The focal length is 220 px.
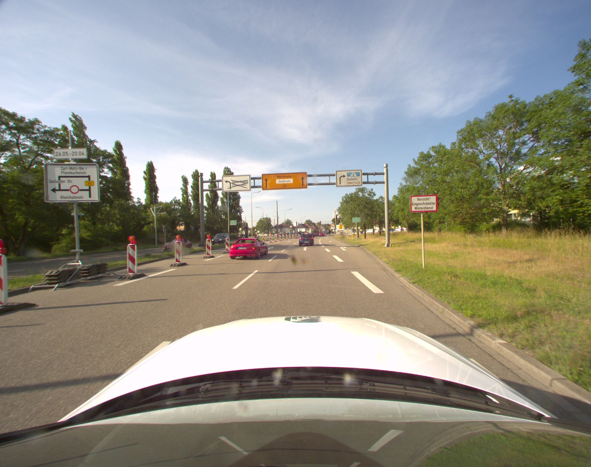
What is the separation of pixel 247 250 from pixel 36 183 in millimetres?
22979

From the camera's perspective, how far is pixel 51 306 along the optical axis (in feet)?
15.7

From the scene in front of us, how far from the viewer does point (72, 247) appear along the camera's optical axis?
79.9 ft

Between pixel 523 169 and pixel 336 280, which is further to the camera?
pixel 523 169

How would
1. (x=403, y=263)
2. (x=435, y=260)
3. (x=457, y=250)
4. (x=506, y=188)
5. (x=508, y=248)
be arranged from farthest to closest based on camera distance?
(x=506, y=188), (x=457, y=250), (x=508, y=248), (x=435, y=260), (x=403, y=263)

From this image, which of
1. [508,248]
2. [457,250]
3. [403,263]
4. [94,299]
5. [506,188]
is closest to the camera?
[94,299]

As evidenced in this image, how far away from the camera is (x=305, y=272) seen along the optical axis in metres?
8.47

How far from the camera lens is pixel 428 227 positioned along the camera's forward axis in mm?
57012

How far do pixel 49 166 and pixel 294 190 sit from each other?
50.5 ft

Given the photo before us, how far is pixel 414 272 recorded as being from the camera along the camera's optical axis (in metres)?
7.27

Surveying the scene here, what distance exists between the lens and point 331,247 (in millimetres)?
21580

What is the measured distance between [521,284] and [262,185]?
1830 centimetres

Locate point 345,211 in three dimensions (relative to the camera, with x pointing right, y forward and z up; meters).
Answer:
(8.37, 40.74, 3.83)

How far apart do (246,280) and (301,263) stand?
4323 millimetres

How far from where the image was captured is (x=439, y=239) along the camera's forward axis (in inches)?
777

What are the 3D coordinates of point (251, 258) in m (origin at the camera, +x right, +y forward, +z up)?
(-2.85, 13.02, -1.55)

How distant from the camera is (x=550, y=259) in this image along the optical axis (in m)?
8.21

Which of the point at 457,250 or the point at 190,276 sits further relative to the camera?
the point at 457,250

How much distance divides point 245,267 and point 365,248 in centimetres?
1201

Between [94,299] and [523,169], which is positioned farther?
[523,169]

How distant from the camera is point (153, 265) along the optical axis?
10859 mm

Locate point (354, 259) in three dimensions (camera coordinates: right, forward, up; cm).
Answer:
(308, 1242, -150)

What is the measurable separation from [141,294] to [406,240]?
80.2ft
